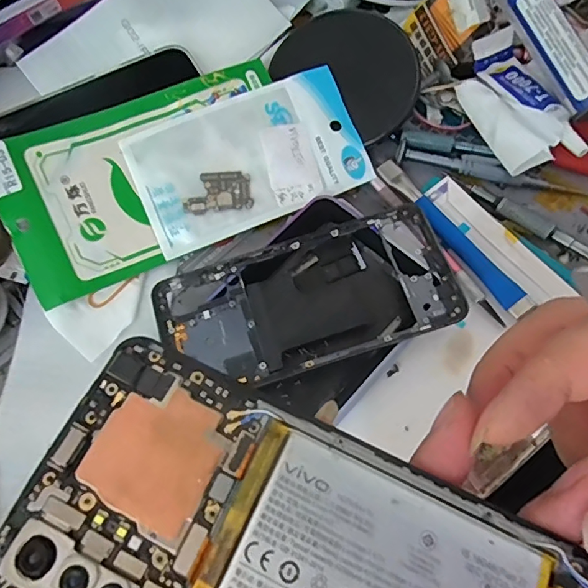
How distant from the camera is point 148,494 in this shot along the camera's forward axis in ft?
0.414

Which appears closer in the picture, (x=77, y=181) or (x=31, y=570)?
(x=31, y=570)

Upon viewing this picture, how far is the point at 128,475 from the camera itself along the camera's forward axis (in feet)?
0.419

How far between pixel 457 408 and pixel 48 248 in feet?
0.793

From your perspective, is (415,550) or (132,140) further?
(132,140)

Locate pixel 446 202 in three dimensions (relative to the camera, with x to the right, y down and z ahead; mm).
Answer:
(95, -57, 304)

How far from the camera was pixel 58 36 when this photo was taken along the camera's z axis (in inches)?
12.32

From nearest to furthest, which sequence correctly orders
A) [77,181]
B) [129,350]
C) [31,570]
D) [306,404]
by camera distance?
[31,570]
[129,350]
[306,404]
[77,181]

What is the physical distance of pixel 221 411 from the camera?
137 millimetres

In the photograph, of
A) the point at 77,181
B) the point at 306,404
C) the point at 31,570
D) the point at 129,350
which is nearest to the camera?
the point at 31,570

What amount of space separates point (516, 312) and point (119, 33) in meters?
0.302

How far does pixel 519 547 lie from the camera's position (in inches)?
4.92

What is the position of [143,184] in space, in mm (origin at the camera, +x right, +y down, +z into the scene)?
(-91, -66, 296)

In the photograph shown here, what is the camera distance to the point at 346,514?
0.126 metres

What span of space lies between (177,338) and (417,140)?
0.197 meters

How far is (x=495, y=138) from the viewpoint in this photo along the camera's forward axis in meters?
0.307

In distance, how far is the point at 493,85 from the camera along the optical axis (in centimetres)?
31.8

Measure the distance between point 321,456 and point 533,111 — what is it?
0.877 ft

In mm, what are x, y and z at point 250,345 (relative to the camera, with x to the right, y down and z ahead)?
(-23, 28, 260)

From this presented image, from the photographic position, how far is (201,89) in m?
0.304

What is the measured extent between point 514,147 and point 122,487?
28.8cm

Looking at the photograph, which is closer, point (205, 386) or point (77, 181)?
point (205, 386)

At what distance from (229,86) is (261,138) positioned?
3.9 cm
